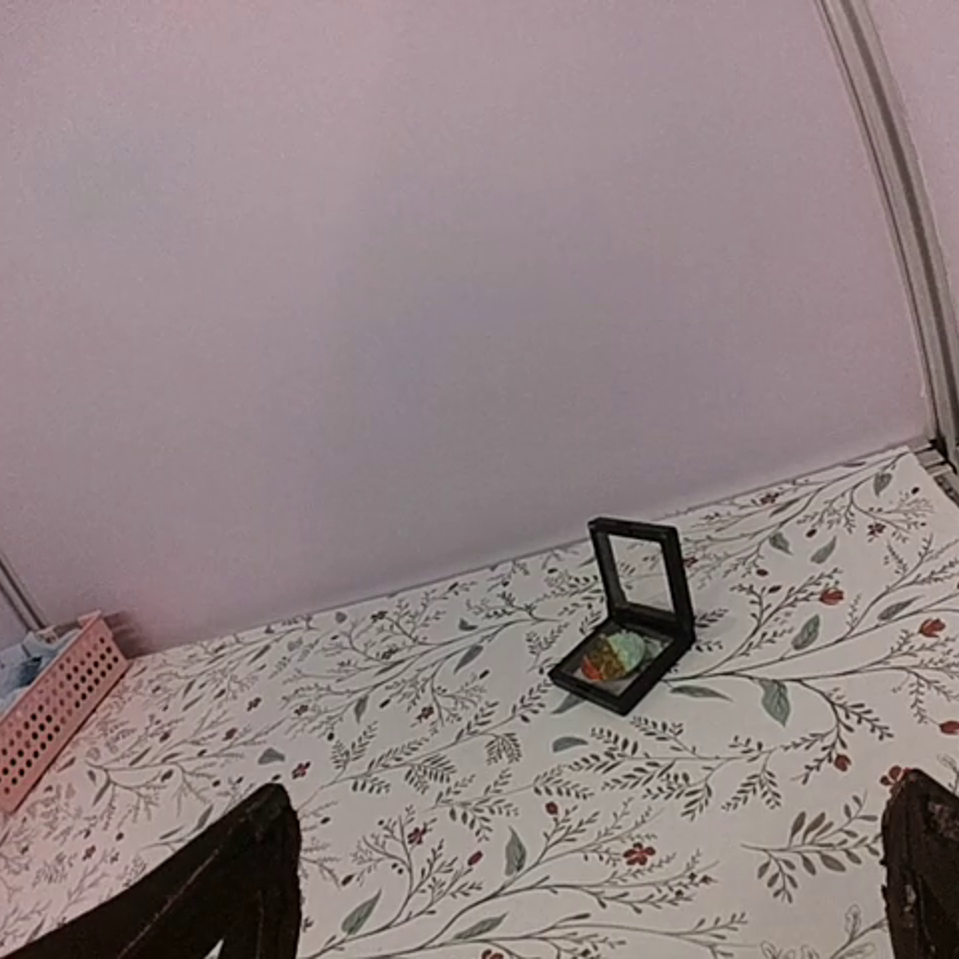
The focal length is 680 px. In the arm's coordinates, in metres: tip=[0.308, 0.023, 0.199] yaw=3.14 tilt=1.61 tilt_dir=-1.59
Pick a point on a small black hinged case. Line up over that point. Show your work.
Small black hinged case: pixel (644, 634)
Where the gripper would land: below the picture
Offset right in the picture ≈ -0.030 m
Offset up in the picture ≈ 0.296 m
Picture right, in the arm's axes = (cos(yaw), sin(yaw)) = (cos(3.14), sin(3.14)) = (-1.000, 0.002)
Picture up, in the arm's axes = (-sin(yaw), cos(yaw)) = (-0.002, -1.000)
Move = offset right × picture right + offset up × picture up = -0.030 × (-1.000, 0.002) + 0.296 × (-0.002, -1.000) = (0.029, -0.296) m
Target = tip + move = (0.308, 0.023) + (0.029, -0.296) = (0.337, -0.273) m
Length of the move = √(0.029² + (-0.296)²) = 0.297 m
Already lined up (within 0.02 m)? 0.297 ≥ 0.02, so no
